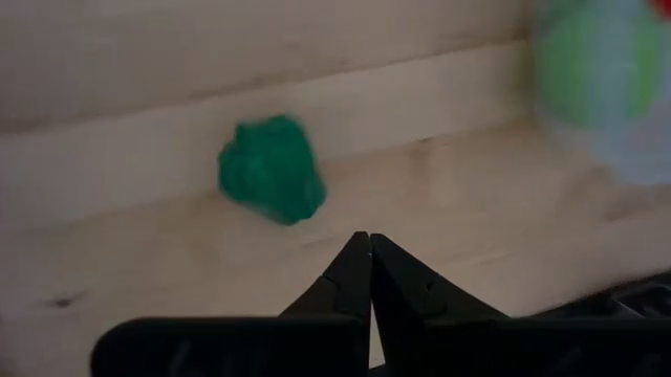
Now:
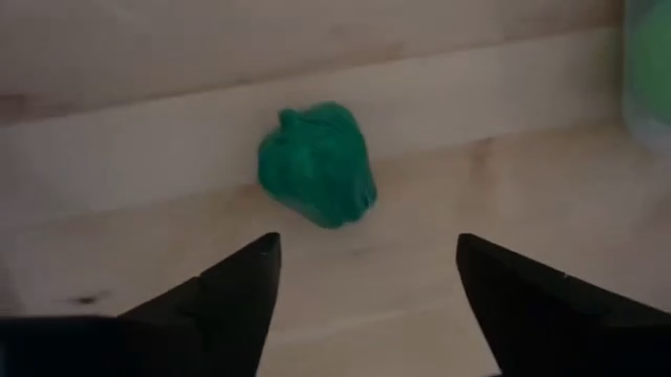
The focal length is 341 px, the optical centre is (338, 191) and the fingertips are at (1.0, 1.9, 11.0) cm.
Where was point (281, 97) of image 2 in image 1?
[239, 109]
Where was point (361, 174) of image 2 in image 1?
[310, 177]
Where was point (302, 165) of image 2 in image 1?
[257, 173]
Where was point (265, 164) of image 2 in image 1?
[225, 173]
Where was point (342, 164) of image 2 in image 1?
[293, 169]
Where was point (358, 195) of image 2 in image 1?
[308, 195]
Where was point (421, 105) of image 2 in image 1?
[366, 111]
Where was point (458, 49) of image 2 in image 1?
[395, 62]
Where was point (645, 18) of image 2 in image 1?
[547, 34]
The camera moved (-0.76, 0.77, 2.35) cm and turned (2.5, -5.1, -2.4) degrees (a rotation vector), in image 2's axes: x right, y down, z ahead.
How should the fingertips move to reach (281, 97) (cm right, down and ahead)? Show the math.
In image 1: (239, 109)
Lens distortion: small
With the camera's turn undone = (239, 109) rotated by (-2.5, 5.1, 2.4) degrees = (275, 123)
Parallax in y = 123 - 97 = 26 px
Pixels from centre = 123 - 191 = -68 px
Depth = (focal length * move down - pixels from centre * move ahead) / parallax = (341 * 0.77 - (-68) * 2.35) / 26 = (262.57 - (-159.8)) / 26 = 422.37 / 26 = 16.2 cm
Right of the camera = (x - centre x) * depth / focal length = (281 - 338) * 16.2 / 341 = -2.7 cm
Down from the camera = (y - centre y) * depth / focal length = (97 - 191) * 16.2 / 341 = -4.5 cm
From the fingertips = (right, down, depth) - fingertips = (-2.7, -4.5, 16.2) - (1.0, 1.9, 11.0) = (-3.7, -6.4, 5.2) cm
Would the fingertips close on that exact spot? no
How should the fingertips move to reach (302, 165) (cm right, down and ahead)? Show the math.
In image 1: (257, 173)
Lens distortion: small
With the camera's turn undone = (257, 173) rotated by (-2.5, 5.1, 2.4) degrees = (289, 185)
Parallax in y = 185 - 165 = 20 px
Pixels from centre = 185 - 191 = -6 px
Depth = (focal length * move down - pixels from centre * move ahead) / parallax = (341 * 0.77 - (-6) * 2.35) / 20 = (262.57 - (-14.1)) / 20 = 276.67 / 20 = 13.8 cm
Right of the camera = (x - centre x) * depth / focal length = (302 - 338) * 13.8 / 341 = -1.5 cm
Down from the camera = (y - centre y) * depth / focal length = (165 - 191) * 13.8 / 341 = -1.1 cm
From the fingertips = (right, down, depth) - fingertips = (-1.5, -1.1, 13.8) - (1.0, 1.9, 11.0) = (-2.5, -3.0, 2.8) cm
Would the fingertips close on that exact spot? no
